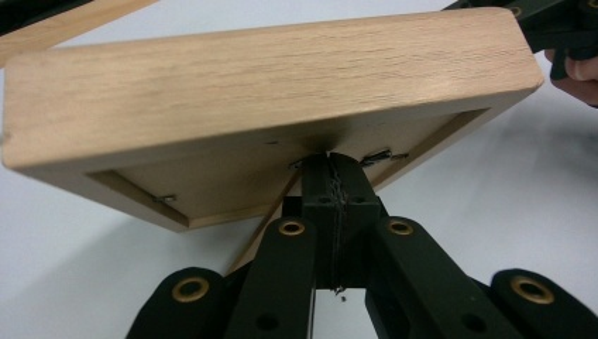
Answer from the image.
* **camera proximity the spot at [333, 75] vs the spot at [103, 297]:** The spot at [333, 75].
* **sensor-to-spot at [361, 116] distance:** 6.8 cm.
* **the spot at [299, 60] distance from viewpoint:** 6.8 cm.
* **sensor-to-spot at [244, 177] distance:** 10.8 cm.
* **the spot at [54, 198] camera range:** 18.1 cm.
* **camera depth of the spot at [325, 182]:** 8.3 cm.
